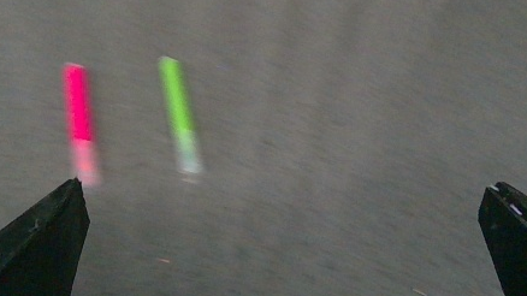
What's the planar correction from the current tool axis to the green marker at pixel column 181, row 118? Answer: Left: 5.7cm; down: 16.4cm.
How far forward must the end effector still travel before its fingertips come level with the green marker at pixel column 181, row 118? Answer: About 27.4cm.
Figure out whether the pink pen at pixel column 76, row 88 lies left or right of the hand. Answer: Left.
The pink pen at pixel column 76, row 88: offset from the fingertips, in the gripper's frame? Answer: Left: 15.5cm; down: 14.9cm; forward: 30.0cm.
